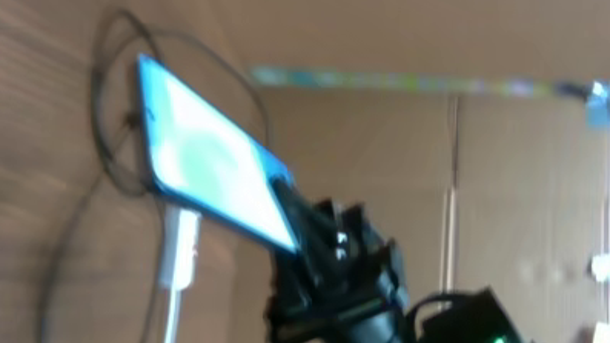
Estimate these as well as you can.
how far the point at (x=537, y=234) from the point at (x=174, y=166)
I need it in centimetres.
My estimate is 97.5 cm.
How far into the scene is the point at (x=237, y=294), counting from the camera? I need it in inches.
I'd estimate 41.0 in.
